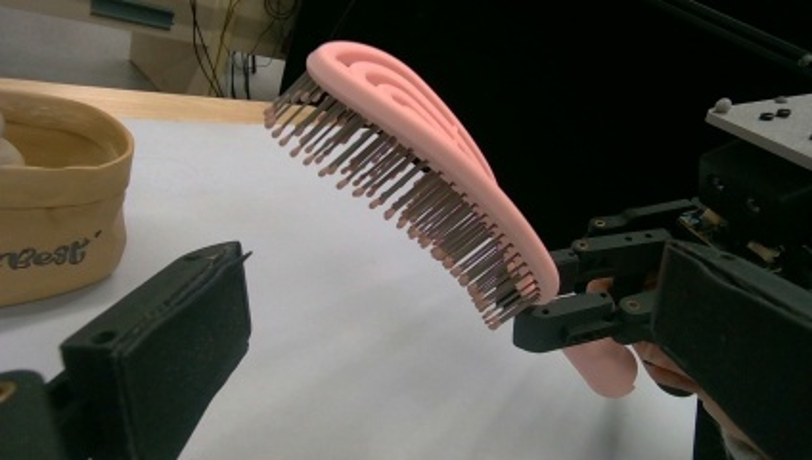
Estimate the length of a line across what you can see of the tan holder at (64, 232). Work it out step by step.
Actual span ≈ 9.4 cm
Edges: (67, 100), (67, 290)
Span in pixels = 290 - 100 = 190 px
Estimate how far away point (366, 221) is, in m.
0.40
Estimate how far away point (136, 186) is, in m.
0.29
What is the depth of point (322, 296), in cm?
28.9
